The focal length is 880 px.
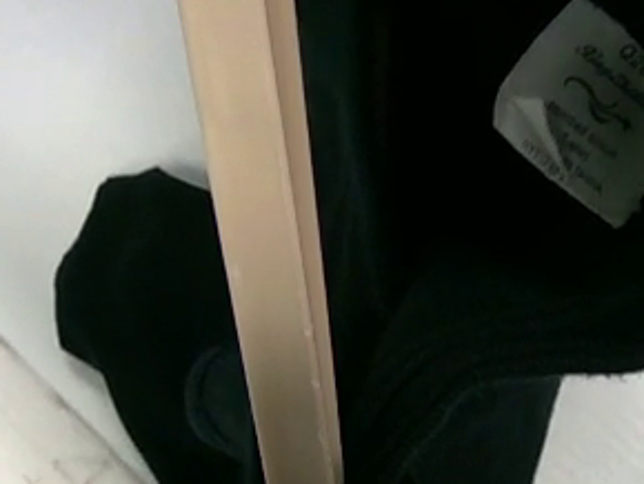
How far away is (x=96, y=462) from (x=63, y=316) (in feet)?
0.209

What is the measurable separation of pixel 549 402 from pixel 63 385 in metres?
0.201

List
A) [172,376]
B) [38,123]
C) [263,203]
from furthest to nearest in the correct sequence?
[38,123], [172,376], [263,203]

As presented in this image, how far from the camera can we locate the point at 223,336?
35.0 centimetres

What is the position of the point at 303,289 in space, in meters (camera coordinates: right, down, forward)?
(-0.002, 0.005, 0.086)

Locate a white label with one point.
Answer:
(587,105)

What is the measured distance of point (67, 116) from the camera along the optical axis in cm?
41.3

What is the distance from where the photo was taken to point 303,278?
8.5 centimetres

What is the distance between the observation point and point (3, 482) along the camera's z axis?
36.5cm

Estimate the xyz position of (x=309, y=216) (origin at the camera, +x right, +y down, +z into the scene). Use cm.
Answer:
(-0.1, -0.2, 8.5)

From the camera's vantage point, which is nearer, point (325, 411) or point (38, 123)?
point (325, 411)

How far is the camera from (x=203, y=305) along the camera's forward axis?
0.355m

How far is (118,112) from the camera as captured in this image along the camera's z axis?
0.406 m

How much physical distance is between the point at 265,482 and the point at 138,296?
0.272m

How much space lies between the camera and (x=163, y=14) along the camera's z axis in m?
0.415

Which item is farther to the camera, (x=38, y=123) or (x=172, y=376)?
(x=38, y=123)

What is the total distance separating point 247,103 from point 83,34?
0.370 metres

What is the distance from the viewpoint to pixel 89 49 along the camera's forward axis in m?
0.420
